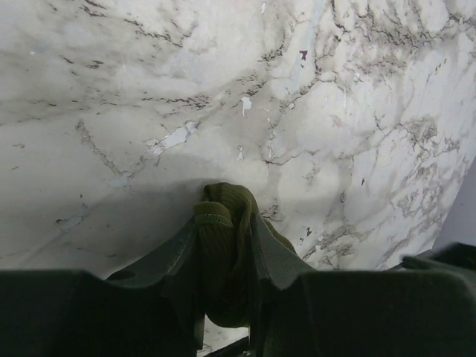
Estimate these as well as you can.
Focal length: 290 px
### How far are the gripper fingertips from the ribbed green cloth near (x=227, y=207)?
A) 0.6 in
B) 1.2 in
A

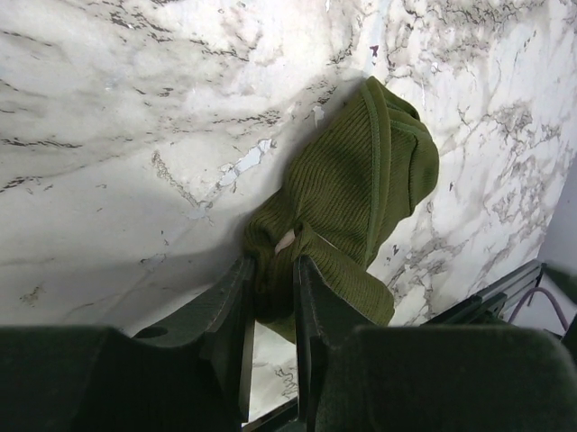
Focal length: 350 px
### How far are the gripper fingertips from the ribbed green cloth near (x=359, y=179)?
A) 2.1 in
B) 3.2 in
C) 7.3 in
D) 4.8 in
A

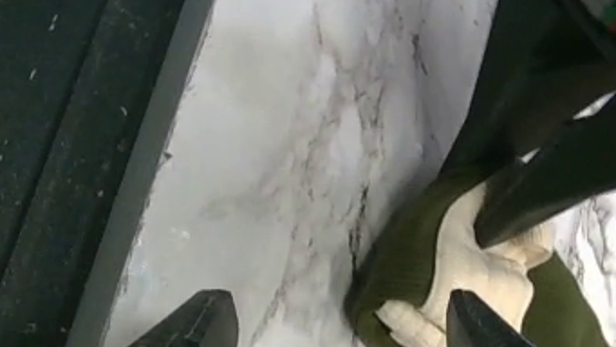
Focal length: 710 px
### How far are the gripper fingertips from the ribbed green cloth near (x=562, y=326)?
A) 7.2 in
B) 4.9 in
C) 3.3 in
B

